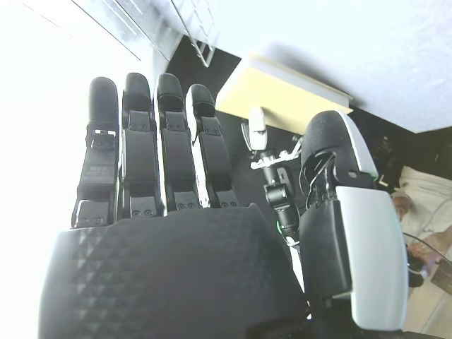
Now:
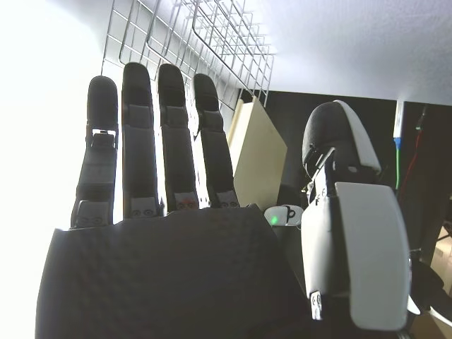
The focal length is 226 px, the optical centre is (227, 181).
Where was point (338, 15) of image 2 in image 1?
out of view
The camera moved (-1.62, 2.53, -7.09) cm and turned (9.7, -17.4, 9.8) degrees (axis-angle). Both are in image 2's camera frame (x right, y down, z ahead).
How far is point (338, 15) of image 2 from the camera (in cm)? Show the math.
In image 1: out of view, so can't triangulate
Depth by eye ~ 30.2 cm
